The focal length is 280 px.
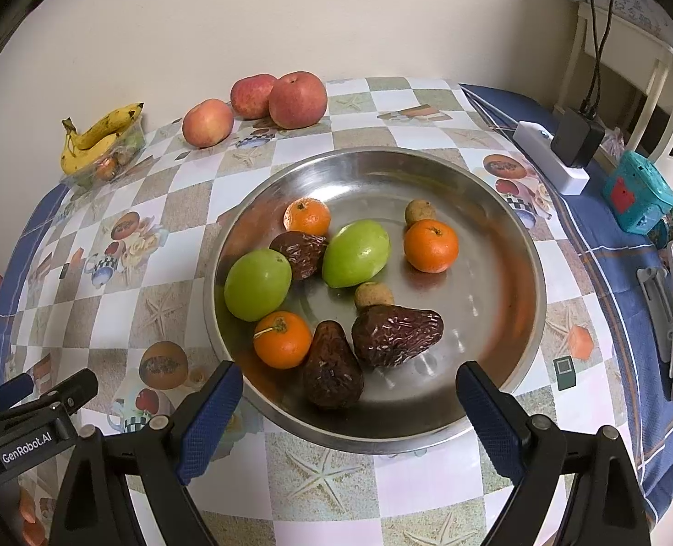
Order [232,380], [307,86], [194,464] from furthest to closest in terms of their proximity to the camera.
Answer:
[307,86] → [232,380] → [194,464]

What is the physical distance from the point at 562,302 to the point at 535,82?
49.0 centimetres

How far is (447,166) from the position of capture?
0.687 ft

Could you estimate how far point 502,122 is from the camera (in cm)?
31.1

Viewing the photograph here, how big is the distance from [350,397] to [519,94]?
0.604 meters

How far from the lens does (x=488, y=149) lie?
0.834 feet

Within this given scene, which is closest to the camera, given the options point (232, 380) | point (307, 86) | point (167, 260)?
point (232, 380)

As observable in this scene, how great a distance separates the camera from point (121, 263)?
0.779 feet

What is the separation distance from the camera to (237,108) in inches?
12.95

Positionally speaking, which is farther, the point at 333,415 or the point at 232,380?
the point at 333,415

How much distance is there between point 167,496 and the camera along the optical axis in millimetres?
38

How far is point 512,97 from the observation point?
0.369m

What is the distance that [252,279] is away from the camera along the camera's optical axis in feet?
0.511

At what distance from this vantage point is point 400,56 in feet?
1.178

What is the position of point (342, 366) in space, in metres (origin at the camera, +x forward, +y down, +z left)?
(0.141, 0.049, -0.003)

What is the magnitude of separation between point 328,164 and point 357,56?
0.977 ft

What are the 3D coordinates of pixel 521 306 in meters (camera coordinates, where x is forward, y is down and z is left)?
(0.154, 0.021, -0.120)

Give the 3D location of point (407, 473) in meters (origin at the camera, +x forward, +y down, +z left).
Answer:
(0.129, 0.116, -0.040)

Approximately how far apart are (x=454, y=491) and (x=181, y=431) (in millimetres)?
152

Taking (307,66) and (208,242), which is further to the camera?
(307,66)

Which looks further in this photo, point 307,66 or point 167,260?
point 307,66

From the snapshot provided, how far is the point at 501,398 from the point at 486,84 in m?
0.552

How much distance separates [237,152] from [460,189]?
0.807ft
